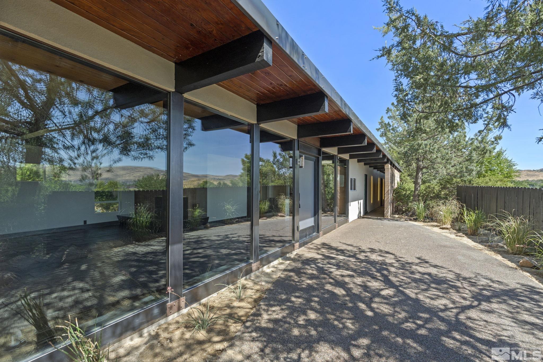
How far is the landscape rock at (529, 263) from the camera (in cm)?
435.9
